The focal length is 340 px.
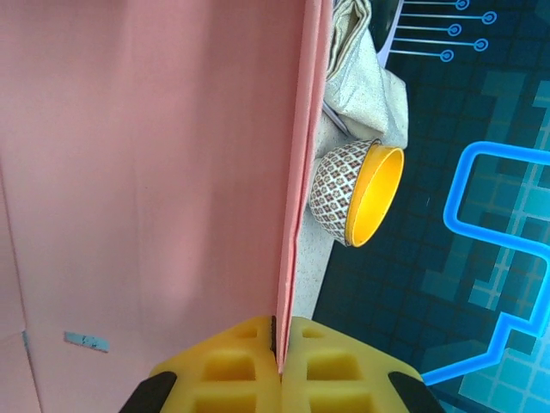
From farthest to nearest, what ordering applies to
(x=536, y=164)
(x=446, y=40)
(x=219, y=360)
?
1. (x=446, y=40)
2. (x=536, y=164)
3. (x=219, y=360)

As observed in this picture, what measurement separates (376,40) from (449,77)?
0.548 feet

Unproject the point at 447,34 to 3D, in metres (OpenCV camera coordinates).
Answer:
(0.247, -0.253, 0.482)

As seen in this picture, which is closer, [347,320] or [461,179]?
[461,179]

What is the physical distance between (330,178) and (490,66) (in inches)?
12.72

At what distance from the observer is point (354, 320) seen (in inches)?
21.06

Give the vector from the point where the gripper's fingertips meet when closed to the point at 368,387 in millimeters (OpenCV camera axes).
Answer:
(14, -4, -36)

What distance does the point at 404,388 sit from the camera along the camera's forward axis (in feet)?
0.184

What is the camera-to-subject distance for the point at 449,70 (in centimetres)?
48.1

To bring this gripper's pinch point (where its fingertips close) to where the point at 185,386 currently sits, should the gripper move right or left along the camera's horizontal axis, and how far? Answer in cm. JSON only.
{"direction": "left", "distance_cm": 1.7}

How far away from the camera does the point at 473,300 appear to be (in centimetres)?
46.6

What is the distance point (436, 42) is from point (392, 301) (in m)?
0.389

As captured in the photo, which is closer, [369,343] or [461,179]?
[461,179]

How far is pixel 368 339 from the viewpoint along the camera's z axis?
52.6cm

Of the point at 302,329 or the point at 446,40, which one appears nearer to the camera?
the point at 302,329

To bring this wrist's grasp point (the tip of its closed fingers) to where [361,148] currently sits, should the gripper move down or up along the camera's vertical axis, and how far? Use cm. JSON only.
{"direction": "up", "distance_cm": 9.4}

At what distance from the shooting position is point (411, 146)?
50.2 cm

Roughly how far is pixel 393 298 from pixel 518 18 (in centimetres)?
42.3

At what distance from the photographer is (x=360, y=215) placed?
385 millimetres

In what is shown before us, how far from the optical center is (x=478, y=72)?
46.6 centimetres

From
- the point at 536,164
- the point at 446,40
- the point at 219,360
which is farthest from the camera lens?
the point at 446,40

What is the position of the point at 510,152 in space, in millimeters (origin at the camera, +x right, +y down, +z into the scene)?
(317, -77, 449)

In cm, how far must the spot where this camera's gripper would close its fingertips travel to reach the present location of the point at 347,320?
48.2

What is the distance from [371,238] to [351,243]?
19.5cm

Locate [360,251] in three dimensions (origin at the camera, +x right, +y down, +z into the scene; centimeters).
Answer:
(13.3, 6.6, 53.2)

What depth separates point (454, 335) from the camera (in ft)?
1.561
